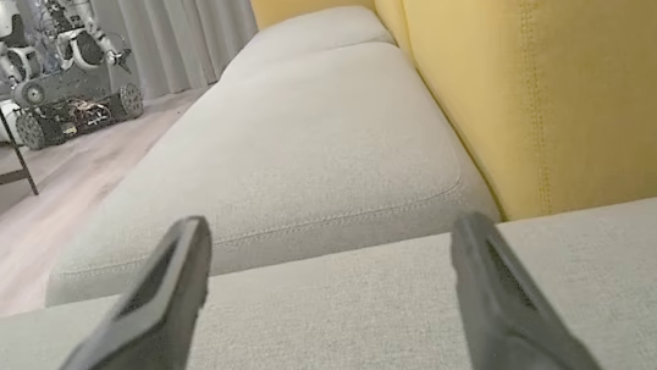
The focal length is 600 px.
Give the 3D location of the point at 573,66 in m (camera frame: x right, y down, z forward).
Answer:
(0.224, -0.109, 0.553)

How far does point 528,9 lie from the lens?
55.4 centimetres

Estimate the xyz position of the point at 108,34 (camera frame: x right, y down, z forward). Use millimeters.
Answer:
(-1268, -865, 3449)

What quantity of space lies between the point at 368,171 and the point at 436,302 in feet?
1.142

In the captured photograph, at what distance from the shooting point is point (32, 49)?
3.526 meters

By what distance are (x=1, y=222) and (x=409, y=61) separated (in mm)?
1579

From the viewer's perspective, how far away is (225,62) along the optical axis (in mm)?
3819

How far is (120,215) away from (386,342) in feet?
1.729

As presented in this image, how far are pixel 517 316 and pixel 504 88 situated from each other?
1.865ft

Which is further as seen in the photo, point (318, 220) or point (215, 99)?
point (215, 99)

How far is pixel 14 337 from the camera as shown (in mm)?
499

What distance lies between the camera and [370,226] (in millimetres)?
665

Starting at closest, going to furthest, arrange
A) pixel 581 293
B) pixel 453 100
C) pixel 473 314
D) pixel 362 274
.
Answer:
1. pixel 473 314
2. pixel 581 293
3. pixel 362 274
4. pixel 453 100

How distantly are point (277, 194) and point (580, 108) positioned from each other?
1.131 feet

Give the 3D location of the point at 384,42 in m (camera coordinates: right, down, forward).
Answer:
(0.148, -0.382, 1.612)

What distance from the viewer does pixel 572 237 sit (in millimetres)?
439

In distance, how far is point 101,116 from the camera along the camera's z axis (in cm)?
332.3

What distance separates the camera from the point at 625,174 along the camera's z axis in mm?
584

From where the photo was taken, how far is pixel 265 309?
0.433 metres

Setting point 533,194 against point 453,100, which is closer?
point 533,194

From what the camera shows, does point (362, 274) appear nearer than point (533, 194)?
Yes

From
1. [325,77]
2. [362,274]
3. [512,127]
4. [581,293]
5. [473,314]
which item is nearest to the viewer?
[473,314]

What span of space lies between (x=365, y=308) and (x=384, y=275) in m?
0.045
